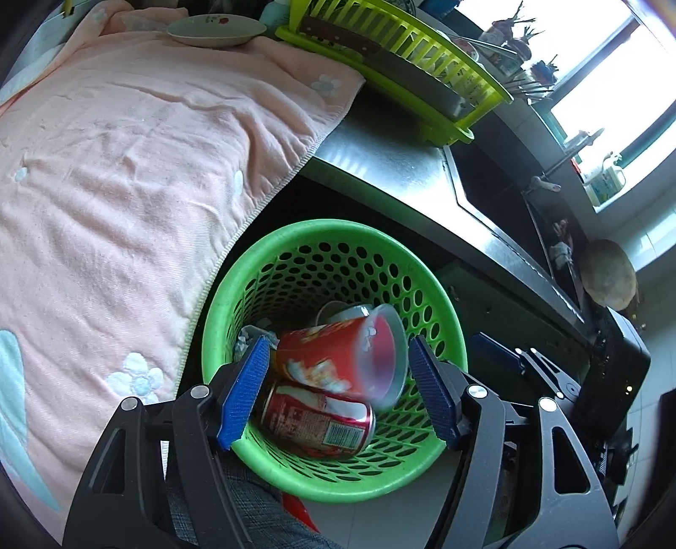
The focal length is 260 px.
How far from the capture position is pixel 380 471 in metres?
0.19

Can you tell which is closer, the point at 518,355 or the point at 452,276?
the point at 518,355

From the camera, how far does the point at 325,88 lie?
289 millimetres

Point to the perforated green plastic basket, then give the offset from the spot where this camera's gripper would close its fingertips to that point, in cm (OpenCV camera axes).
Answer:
(338, 230), offset (-0.2, -7.7, 12.6)

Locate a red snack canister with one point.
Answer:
(338, 354)

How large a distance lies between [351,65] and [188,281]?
14.45 inches

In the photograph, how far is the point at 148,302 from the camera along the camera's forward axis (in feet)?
0.39

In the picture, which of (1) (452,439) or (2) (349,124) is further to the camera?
(2) (349,124)

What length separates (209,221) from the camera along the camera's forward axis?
17.1cm

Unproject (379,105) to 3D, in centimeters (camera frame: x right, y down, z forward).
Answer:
(6.8, -29.3, 38.7)

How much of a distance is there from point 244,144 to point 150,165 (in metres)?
0.09

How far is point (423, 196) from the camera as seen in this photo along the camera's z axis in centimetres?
30.9

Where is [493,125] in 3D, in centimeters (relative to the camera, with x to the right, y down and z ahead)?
(44.8, -43.2, 57.8)

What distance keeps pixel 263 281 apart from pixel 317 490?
0.642 ft

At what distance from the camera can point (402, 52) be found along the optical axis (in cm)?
28.0

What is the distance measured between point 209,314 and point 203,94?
0.733 ft

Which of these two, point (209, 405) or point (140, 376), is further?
point (140, 376)

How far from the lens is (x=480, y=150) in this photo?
639mm

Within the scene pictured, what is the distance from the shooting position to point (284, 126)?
231mm
